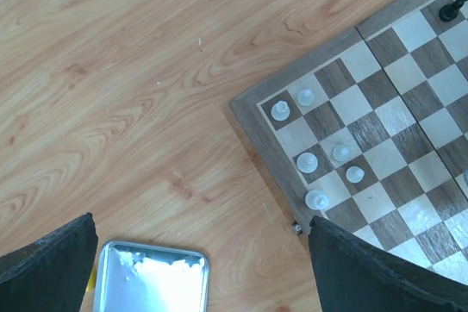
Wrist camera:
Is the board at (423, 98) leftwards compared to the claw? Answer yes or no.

No

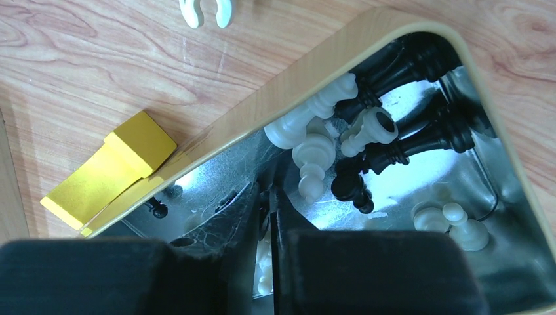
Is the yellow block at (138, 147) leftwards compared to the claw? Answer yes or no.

Yes

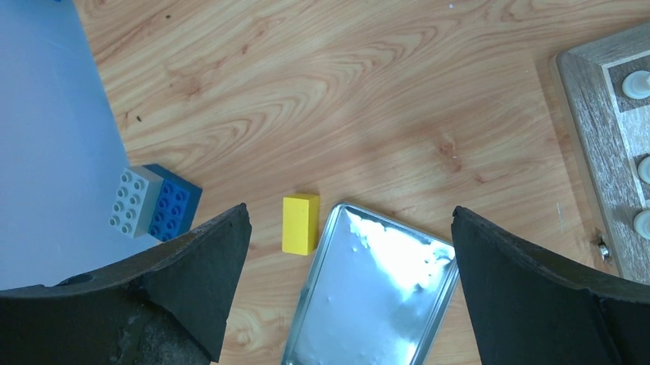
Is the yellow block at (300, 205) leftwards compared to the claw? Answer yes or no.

Yes

